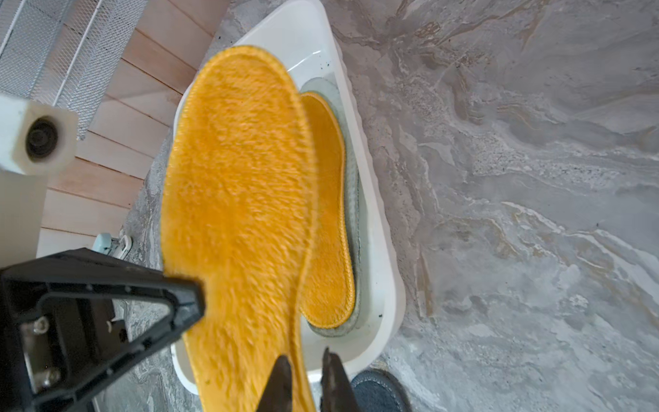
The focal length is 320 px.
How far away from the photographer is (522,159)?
0.861 ft

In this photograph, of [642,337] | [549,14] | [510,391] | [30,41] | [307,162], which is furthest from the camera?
[30,41]

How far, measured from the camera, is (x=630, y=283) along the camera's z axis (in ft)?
0.716

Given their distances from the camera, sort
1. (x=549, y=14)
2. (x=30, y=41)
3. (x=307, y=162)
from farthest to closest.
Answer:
1. (x=30, y=41)
2. (x=549, y=14)
3. (x=307, y=162)

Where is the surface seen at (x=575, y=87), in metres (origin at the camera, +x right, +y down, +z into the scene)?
(0.186, -0.085, 0.254)

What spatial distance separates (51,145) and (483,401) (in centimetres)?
29.9

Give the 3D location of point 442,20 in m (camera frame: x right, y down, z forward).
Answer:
(0.112, -0.174, 0.323)

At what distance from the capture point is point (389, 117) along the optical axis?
332 mm

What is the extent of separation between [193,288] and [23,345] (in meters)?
0.062

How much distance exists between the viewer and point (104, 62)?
426 millimetres

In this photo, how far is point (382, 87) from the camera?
13.56 inches

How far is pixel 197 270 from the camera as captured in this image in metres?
0.137

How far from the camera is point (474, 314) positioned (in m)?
0.259

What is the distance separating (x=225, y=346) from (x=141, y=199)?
1.777ft

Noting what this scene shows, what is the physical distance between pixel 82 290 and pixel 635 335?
301 mm

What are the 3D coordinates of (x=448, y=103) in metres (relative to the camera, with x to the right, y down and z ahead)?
(0.109, -0.090, 0.303)

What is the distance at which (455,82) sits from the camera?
303mm

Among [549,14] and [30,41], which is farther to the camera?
[30,41]

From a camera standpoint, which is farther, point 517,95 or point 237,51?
point 517,95

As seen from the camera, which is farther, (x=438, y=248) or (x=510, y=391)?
(x=438, y=248)

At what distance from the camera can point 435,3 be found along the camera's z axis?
33.1 cm

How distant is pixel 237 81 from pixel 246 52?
0.012 m

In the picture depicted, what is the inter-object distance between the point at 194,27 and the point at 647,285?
685mm
